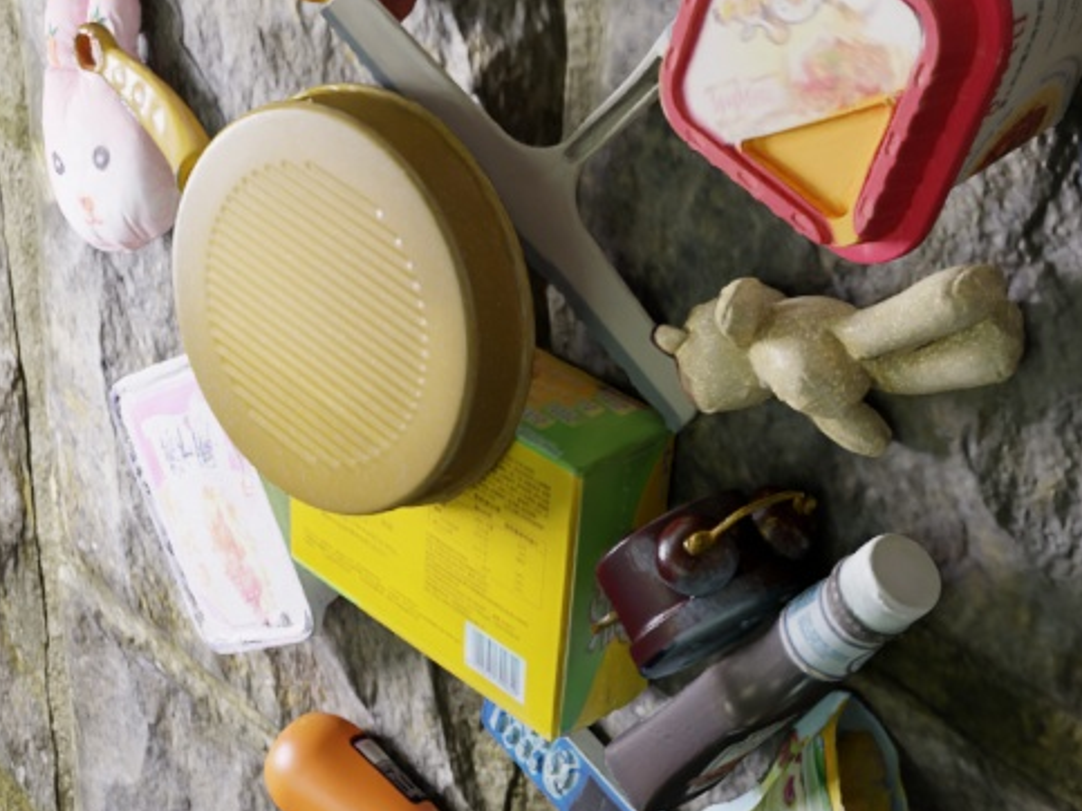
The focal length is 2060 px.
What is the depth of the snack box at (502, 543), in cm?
101.0
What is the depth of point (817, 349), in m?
0.773
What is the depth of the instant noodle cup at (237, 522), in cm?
118.4
